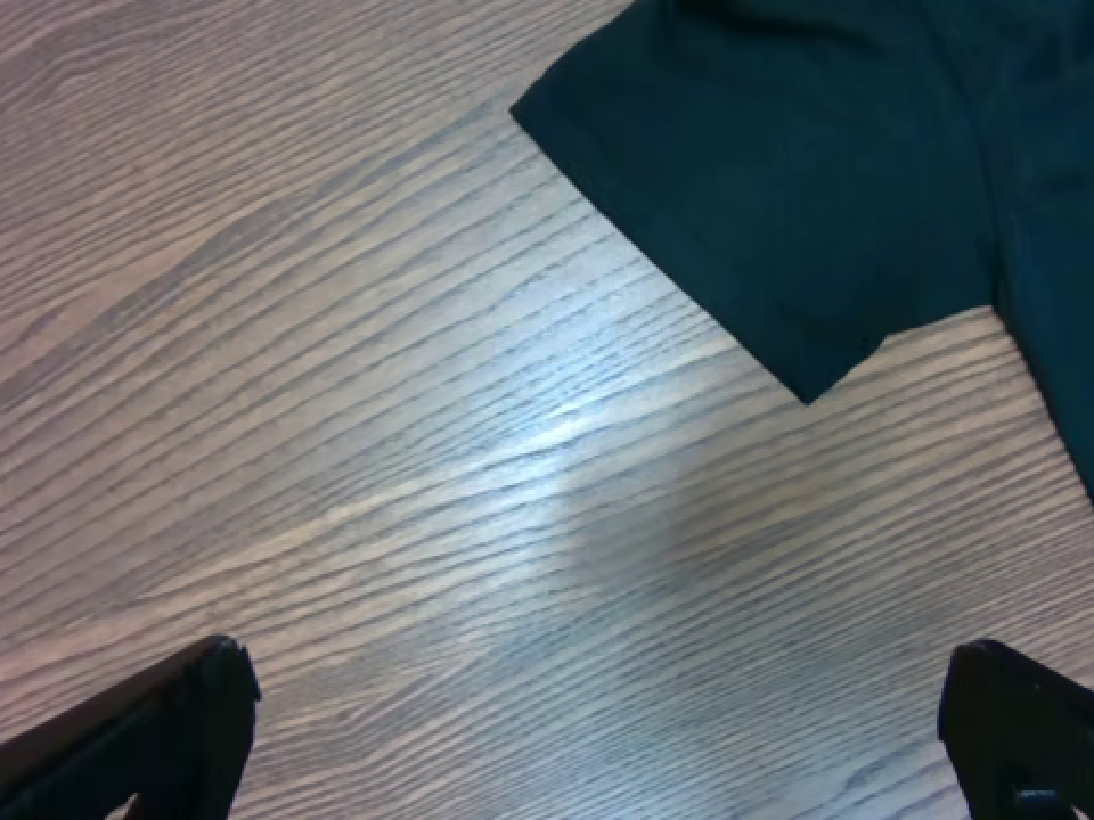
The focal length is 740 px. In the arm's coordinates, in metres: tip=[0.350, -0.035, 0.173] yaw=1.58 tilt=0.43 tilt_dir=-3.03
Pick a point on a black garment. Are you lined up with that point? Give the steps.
Black garment: pixel (880, 162)
Going straight down, the gripper lands at: (622, 499)
Gap right in the picture ≈ 0.093 m
Gap up in the picture ≈ 0.124 m
Picture right, in the arm's axes = (cos(yaw), sin(yaw)) = (cos(1.58), sin(1.58)) = (-0.009, 1.000)
Picture up, in the arm's axes = (-sin(yaw), cos(yaw)) = (-1.000, -0.009)
Move = gap right × picture right + gap up × picture up = 0.093 × (-0.009, 1.000) + 0.124 × (-1.000, -0.009) = (-0.125, 0.092) m
New position = tip + move = (0.350, -0.035) + (-0.125, 0.092) = (0.225, 0.057) m
Distance to move = √((-0.125)² + 0.092²) = 0.155 m
Lined up (within 0.02 m)? 0.155 ≥ 0.02, so no
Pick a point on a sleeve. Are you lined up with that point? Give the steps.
Sleeve: pixel (753, 124)
Going straight down, the gripper lands at: (622, 499)
Gap right in the picture ≈ 0.047 m
Gap up in the picture ≈ 0.139 m
Picture right, in the arm's axes = (cos(yaw), sin(yaw)) = (cos(1.58), sin(1.58)) = (-0.009, 1.000)
Picture up, in the arm's axes = (-sin(yaw), cos(yaw)) = (-1.000, -0.009)
Move = gap right × picture right + gap up × picture up = 0.047 × (-0.009, 1.000) + 0.139 × (-1.000, -0.009) = (-0.139, 0.046) m
New position = tip + move = (0.350, -0.035) + (-0.139, 0.046) = (0.211, 0.011) m
Distance to move = √((-0.139)² + 0.046²) = 0.146 m
Lined up (within 0.02 m)? 0.146 ≥ 0.02, so no
